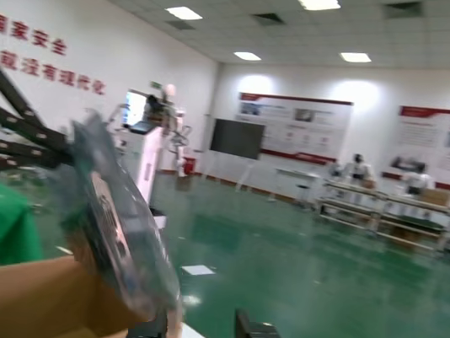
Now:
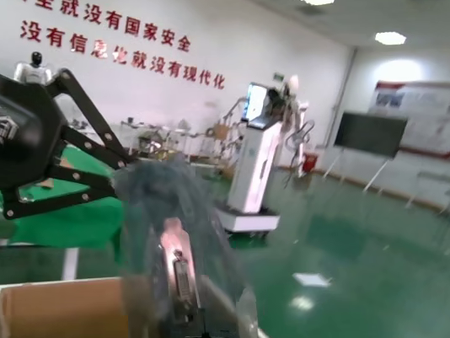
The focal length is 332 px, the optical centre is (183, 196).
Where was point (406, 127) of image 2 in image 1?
[264, 133]
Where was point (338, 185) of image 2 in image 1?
[215, 185]
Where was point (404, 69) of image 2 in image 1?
[260, 83]
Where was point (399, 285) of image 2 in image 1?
[268, 265]
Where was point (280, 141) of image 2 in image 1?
[161, 144]
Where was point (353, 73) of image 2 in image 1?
[220, 85]
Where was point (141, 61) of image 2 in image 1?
[11, 61]
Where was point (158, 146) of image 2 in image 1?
hidden
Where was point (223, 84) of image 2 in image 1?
[102, 90]
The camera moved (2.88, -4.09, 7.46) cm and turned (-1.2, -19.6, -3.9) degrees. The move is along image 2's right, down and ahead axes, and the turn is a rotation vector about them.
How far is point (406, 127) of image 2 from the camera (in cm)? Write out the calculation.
In image 1: (264, 133)
Lens distortion: small
Without the rotation = (264, 133) rotated by (1.2, 19.6, 3.9) degrees = (407, 126)
Disparity in x = 407 − 406 = 1 px, too small to triangulate
Estimated depth ≈ 662.7 cm
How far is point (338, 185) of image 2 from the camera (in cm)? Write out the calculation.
In image 1: (215, 185)
Lens distortion: small
Without the rotation = (215, 185) rotated by (1.2, 19.6, 3.9) degrees = (340, 183)
Disparity in x = 340 − 338 = 2 px, too small to triangulate
Estimated depth ≈ 751.3 cm
